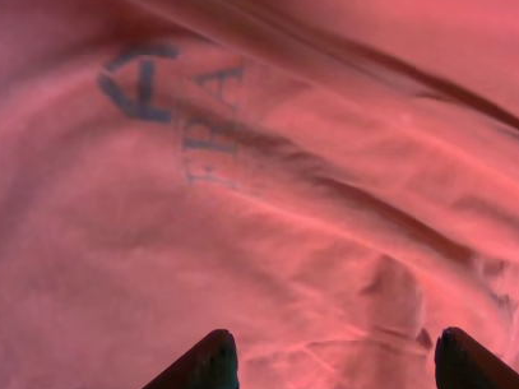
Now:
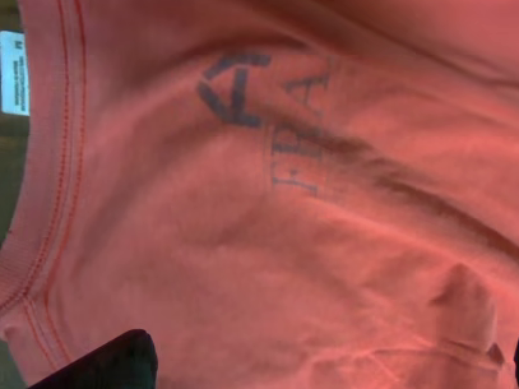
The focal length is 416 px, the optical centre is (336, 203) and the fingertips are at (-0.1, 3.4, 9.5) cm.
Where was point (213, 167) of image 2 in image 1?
[122, 164]
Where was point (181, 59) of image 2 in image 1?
[77, 50]
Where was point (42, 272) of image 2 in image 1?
out of view
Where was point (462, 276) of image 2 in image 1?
[389, 265]
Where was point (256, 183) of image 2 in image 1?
[171, 179]
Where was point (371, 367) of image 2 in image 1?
[306, 361]
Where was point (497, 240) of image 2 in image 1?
[420, 232]
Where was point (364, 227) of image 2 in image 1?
[289, 220]
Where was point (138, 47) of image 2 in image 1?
[25, 36]
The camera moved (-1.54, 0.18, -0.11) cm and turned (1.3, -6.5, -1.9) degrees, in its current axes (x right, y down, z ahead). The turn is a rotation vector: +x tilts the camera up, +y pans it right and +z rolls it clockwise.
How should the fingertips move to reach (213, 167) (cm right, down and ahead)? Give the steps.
Same point in image 1: (122, 164)
Lens distortion: small
Corrected for the turn = (122, 164) rotated by (-1.3, 6.5, 1.9) degrees = (180, 169)
Shift in x = 180 - 213 = -33 px
Pixels from centre = 180 - 336 = -156 px
Depth = (focal length * move right - pixels from centre * move ahead) / shift = (416 * (-1.54) - (-156) * (-0.11)) / (-33) = (-640.64 - 17.16) / (-33) = -657.8 / (-33) = 19.9 cm
Right of the camera = (x - centre x) * depth / focal length = (213 - 336) * 19.9 / 416 = -5.9 cm
Down from the camera = (y - centre y) * depth / focal length = (167 - 203) * 19.9 / 416 = -1.7 cm
Offset = (right, down, depth) - fingertips = (-5.9, -1.7, 19.9) - (-0.1, 3.4, 9.5) = (-5.8, -5.1, 10.4) cm
Between the fingers? no
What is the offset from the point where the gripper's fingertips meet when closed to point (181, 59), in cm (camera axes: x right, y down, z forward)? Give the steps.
Same point in image 1: (77, 50)
Lens distortion: small
Corrected for the turn = (77, 50) rotated by (-1.3, 6.5, 1.9) degrees = (145, 62)
Shift in x = 145 - 181 = -36 px
Pixels from centre = 145 - 336 = -191 px
Depth = (focal length * move right - pixels from centre * move ahead) / shift = (416 * (-1.54) - (-191) * (-0.11)) / (-36) = (-640.64 - 21.01) / (-36) = -661.65 / (-36) = 18.4 cm
Right of the camera = (x - centre x) * depth / focal length = (181 - 336) * 18.4 / 416 = -6.9 cm
Down from the camera = (y - centre y) * depth / focal length = (59 - 203) * 18.4 / 416 = -6.4 cm
Offset = (right, down, depth) - fingertips = (-6.9, -6.4, 18.4) - (-0.1, 3.4, 9.5) = (-6.8, -9.8, 8.9) cm
Between the fingers? no
